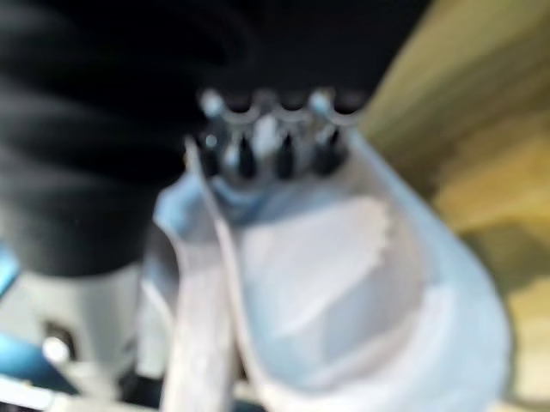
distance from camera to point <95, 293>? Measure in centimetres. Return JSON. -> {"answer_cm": 8.6}
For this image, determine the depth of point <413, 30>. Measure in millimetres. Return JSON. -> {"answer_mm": 62}
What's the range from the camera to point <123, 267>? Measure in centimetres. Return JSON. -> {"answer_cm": 8.4}
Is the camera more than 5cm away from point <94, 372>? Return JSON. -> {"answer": true}
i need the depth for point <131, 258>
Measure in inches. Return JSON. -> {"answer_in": 3.3}
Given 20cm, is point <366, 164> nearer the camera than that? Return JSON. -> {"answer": true}
